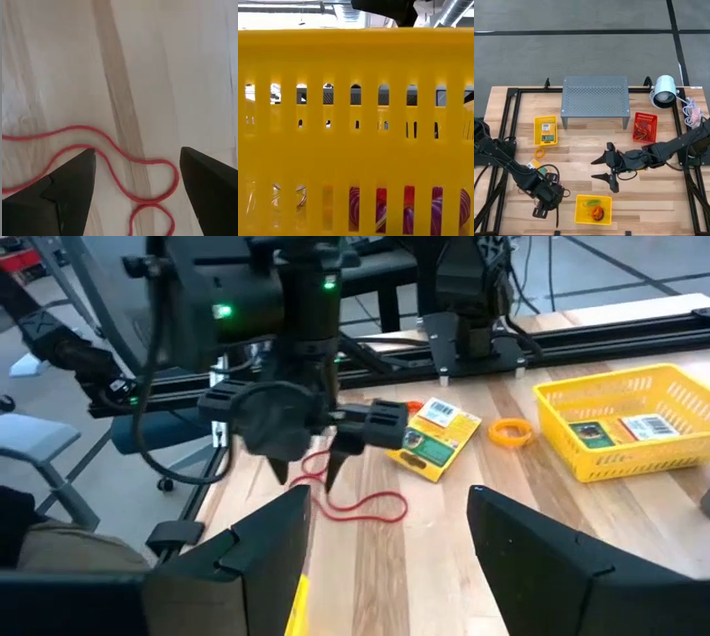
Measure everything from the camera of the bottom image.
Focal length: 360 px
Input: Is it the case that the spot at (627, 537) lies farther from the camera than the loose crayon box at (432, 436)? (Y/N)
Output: N
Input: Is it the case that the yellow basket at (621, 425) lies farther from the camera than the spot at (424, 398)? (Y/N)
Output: N
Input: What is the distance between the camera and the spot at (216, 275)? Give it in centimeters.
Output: 21.5 cm
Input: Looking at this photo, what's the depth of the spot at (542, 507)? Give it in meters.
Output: 0.345 m
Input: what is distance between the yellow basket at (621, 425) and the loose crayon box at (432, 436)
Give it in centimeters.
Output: 20.4 cm
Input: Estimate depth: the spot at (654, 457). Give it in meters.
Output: 0.330 m
